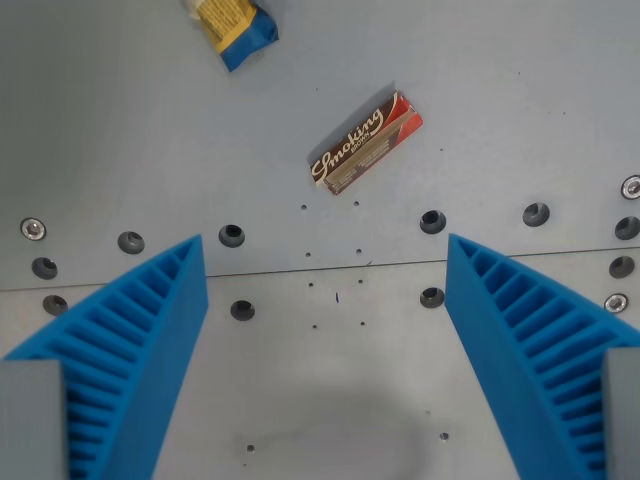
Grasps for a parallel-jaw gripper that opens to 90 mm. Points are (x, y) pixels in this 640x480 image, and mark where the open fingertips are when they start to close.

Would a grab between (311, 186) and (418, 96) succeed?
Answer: Yes

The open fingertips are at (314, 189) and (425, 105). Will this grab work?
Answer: Yes

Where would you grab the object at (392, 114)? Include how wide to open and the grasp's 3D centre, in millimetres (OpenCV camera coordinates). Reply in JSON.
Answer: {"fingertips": [[312, 186], [419, 98]], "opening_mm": 89, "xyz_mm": [26, -66, 389]}

